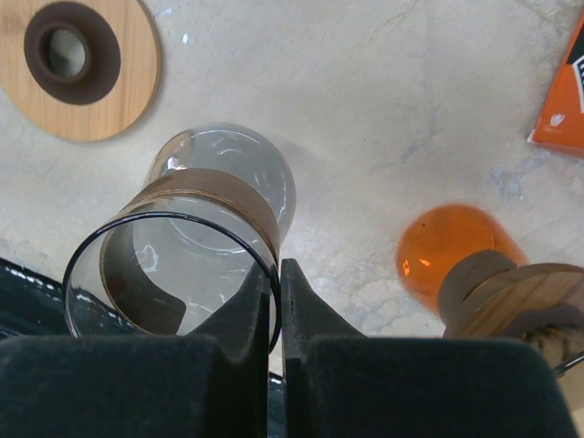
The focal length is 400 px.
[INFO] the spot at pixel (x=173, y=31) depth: 283mm.
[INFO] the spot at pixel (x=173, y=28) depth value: 282mm.
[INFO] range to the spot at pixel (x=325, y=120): 303mm.
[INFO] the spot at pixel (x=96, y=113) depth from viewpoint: 287mm.
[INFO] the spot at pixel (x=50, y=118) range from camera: 288mm.
